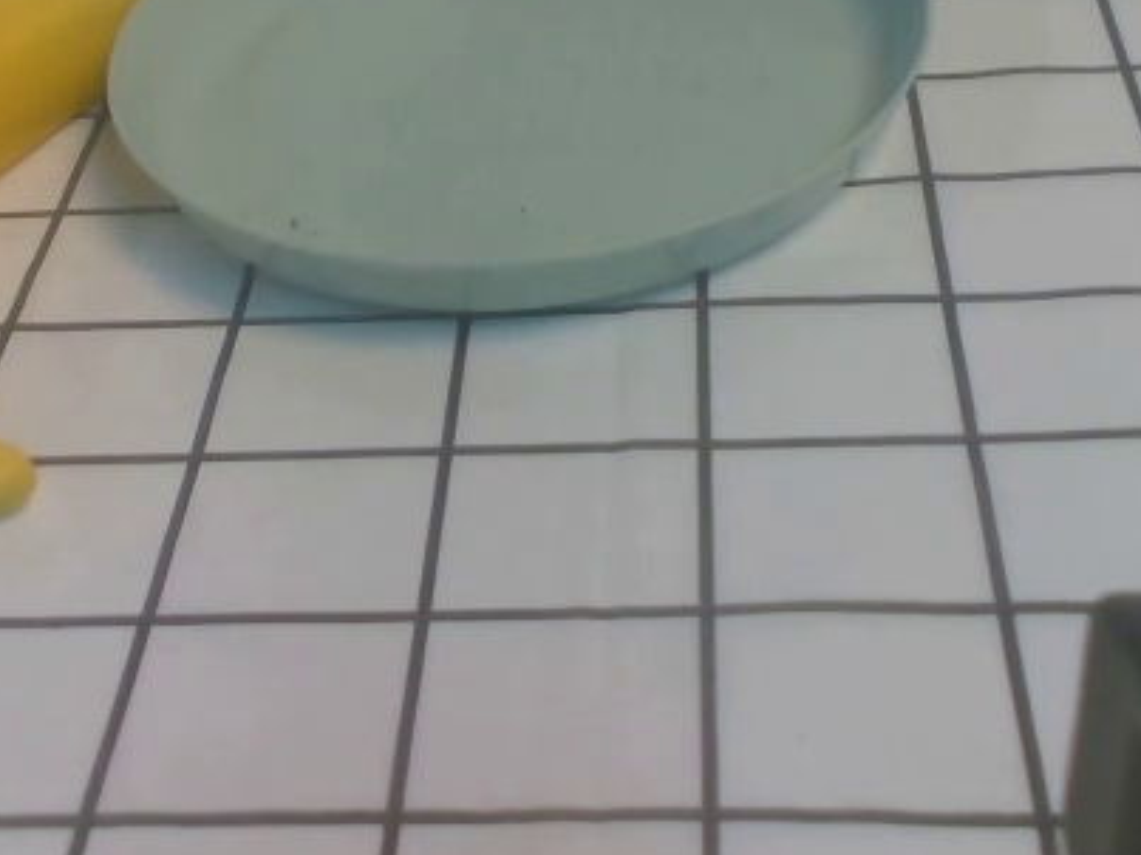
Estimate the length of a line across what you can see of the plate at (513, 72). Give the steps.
Physical size ≈ 18.1 cm
Opposite edges: (111, 94), (922, 49)
Apparent size = √((922 - 111)² + (94 - 49)²) = 812 px
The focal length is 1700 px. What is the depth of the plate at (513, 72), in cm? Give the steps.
Distance = focal length · physical size / apparent size = 1700 · 18.1 / 812 = 37.9 cm
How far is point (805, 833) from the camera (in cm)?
25.5
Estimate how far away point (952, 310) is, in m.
0.339
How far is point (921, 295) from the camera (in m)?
0.343
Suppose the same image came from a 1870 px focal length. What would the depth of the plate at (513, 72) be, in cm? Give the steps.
Distance = focal length · physical size / apparent size = 1870 · 18.1 / 812 = 41.7 cm
